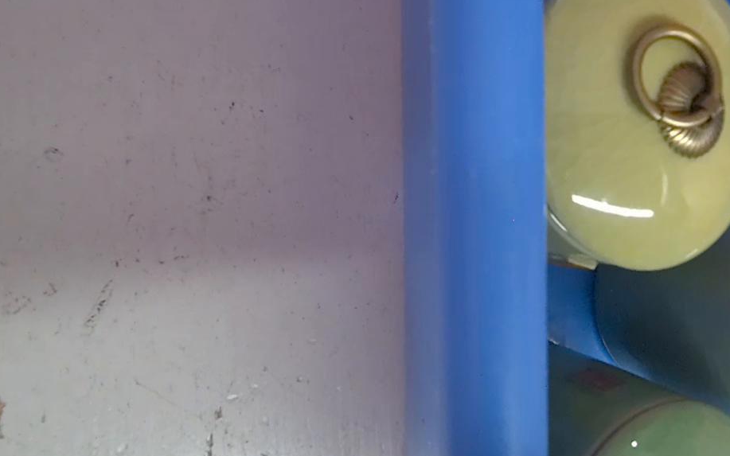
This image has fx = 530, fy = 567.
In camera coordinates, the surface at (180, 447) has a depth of 7.6 in.
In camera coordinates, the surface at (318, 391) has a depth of 7.9 in.
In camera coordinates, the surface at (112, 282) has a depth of 7.3 in.
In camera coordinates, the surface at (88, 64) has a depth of 7.2 in.
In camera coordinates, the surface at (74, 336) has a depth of 7.3 in.
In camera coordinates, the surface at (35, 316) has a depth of 7.2 in.
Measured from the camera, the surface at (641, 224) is 4.8 in away.
